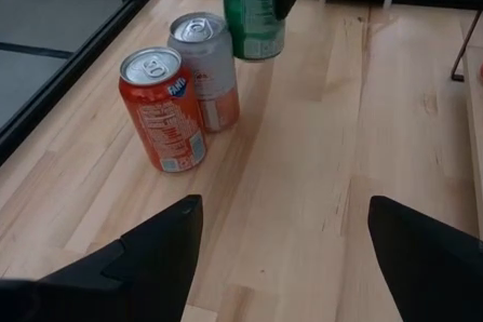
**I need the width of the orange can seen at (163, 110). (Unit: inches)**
2.4

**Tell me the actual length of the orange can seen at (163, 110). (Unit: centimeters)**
12.4

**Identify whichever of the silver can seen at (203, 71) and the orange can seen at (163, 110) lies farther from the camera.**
silver can

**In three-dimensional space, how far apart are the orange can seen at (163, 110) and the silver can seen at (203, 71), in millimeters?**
70

